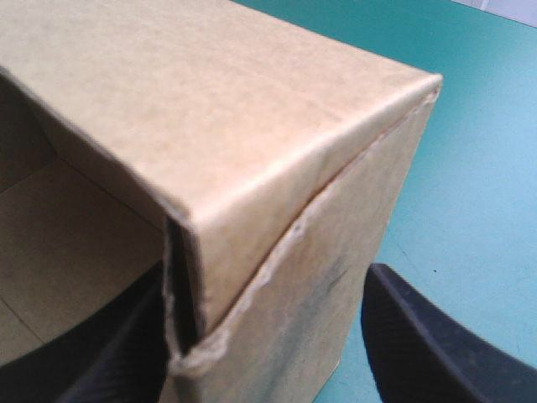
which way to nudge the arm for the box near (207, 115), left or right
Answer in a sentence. I'm going with left.
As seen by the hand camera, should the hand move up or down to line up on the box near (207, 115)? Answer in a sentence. Head up to aim at the box near (207, 115).
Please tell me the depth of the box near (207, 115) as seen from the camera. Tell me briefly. About 0.083 m from the camera.
